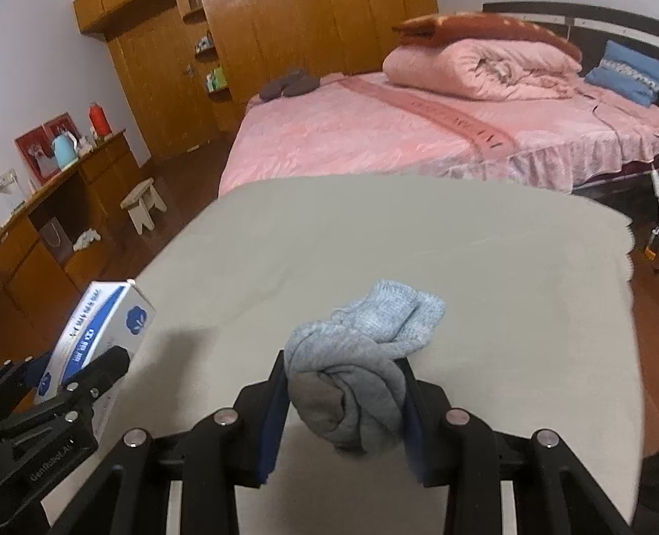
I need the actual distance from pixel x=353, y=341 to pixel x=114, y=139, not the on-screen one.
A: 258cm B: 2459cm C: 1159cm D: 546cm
A

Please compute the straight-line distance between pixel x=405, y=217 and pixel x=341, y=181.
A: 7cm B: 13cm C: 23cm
B

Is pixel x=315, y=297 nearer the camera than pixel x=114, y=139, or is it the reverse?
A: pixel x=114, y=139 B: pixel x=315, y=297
B

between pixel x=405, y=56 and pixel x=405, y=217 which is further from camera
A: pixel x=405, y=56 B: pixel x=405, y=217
A

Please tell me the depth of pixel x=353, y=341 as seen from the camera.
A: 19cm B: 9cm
B

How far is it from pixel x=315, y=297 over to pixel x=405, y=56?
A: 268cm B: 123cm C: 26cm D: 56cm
B

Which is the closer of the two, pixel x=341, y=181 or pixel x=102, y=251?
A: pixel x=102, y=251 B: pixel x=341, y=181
B

